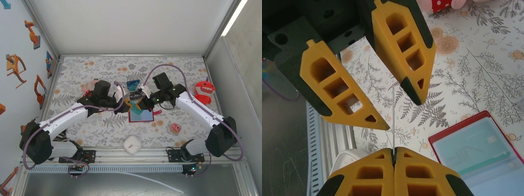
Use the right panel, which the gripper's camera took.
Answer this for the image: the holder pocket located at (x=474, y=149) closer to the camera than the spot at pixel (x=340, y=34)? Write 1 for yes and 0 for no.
0

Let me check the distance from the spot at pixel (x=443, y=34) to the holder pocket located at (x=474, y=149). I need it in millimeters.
Just about 231 mm.

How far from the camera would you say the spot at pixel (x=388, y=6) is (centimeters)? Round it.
Maybe 9 cm.

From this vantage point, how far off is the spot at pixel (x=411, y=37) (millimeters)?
The camera is 95 mm from the spot at pixel (x=411, y=37).

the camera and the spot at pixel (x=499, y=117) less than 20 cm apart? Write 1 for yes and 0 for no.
0

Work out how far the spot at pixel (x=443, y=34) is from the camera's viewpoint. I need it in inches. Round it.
13 in.

